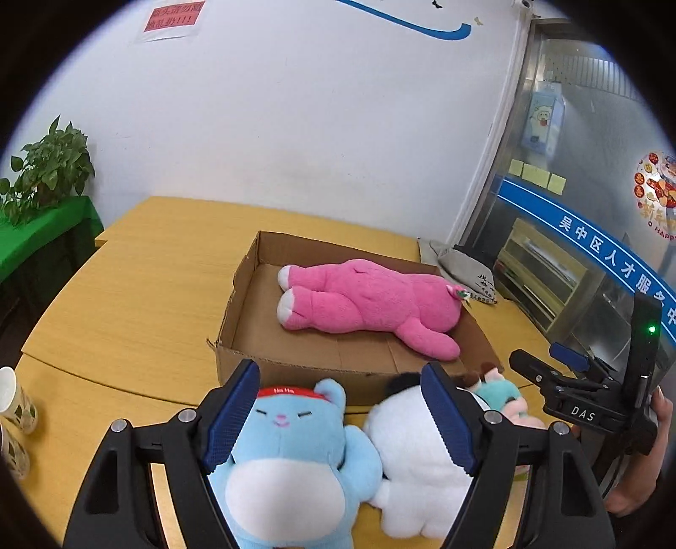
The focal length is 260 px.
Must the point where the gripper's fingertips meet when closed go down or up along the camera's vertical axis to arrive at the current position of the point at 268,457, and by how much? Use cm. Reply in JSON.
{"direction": "down", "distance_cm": 10.0}

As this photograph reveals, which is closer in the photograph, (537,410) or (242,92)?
(537,410)

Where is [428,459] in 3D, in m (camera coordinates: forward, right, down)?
(0.195, 0.085, 0.157)

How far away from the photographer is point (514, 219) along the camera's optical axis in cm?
87.8

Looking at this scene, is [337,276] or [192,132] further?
[192,132]

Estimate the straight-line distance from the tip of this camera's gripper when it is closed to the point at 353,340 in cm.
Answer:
30.9

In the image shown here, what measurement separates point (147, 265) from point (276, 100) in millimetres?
645

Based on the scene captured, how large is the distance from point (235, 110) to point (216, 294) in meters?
0.651

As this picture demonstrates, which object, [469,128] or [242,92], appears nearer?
[242,92]

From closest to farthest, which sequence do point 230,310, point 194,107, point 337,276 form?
1. point 230,310
2. point 337,276
3. point 194,107

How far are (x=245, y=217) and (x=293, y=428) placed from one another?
28.08 inches

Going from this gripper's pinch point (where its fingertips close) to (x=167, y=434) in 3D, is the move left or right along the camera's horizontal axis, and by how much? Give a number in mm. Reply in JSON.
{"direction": "left", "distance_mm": 53}

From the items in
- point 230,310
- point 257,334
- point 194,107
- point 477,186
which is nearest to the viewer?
point 230,310

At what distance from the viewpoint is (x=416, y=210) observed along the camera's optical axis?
1.005m

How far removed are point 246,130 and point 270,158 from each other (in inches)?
5.31

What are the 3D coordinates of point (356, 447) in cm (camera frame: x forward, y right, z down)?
(22.6, 1.9, 15.6)

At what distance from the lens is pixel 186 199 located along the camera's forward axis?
2.539 feet

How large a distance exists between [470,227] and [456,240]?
8.9 centimetres

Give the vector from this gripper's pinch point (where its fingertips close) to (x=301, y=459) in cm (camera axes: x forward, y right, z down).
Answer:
(4.8, -2.9, 10.2)

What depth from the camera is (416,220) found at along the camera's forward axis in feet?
3.385

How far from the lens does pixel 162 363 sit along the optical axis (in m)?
0.289

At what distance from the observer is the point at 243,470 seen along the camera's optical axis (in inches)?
6.52

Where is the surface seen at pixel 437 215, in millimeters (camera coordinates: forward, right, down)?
(1033, 433, -332)

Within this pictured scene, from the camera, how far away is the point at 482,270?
840 mm

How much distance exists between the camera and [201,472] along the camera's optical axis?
1.97 inches

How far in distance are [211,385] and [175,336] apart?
0.105 meters

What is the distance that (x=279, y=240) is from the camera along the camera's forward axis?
52.5 centimetres
